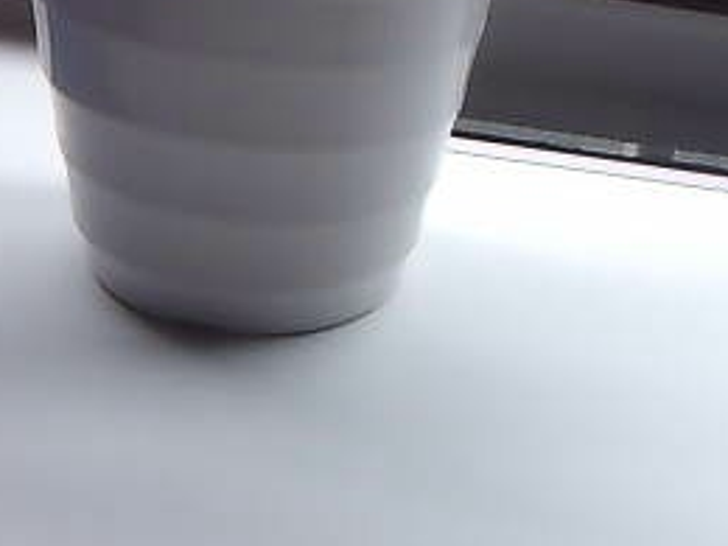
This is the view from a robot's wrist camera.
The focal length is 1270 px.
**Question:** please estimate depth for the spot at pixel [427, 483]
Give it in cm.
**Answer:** Estimated at 38.6 cm.

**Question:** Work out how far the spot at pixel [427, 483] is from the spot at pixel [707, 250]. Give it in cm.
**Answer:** That's roughly 21.6 cm.

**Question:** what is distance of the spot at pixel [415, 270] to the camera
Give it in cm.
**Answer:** 50.3 cm or so.

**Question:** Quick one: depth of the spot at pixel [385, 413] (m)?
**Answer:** It's roughly 0.417 m from the lens.

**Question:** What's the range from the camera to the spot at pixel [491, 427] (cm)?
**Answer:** The spot at pixel [491, 427] sits about 41.4 cm away.

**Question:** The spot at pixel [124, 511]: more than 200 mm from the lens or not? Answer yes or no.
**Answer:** yes

